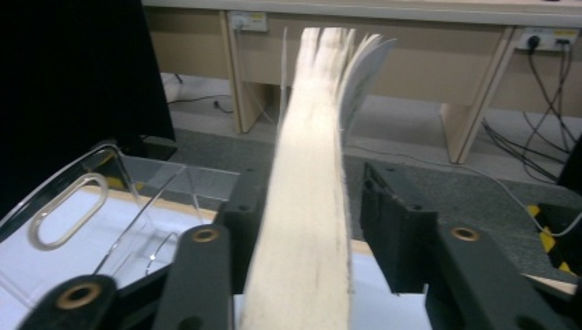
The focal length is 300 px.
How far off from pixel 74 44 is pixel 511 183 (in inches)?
78.92

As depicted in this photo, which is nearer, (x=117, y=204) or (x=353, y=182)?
(x=117, y=204)

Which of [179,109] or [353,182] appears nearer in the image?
[353,182]

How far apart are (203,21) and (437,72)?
109.9 centimetres

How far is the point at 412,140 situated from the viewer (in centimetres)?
169.7

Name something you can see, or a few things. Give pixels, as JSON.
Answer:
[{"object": "oval handle cutout", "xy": [66, 209]}]

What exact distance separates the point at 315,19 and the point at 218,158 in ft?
2.669

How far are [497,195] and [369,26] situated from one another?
0.944 meters

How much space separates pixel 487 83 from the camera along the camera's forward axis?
1241 mm

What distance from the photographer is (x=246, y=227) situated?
76 mm

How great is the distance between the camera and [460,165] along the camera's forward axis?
151.2 centimetres

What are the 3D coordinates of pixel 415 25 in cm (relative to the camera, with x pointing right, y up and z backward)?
(49.9, 56.3, -119.2)

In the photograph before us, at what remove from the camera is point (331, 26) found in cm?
127.9

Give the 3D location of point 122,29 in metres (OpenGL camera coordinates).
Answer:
(-0.654, 0.529, -1.152)

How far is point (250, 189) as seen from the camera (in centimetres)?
8.7

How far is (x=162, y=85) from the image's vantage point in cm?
128.5

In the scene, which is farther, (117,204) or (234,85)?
(234,85)

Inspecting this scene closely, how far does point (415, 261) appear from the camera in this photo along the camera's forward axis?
0.075 m
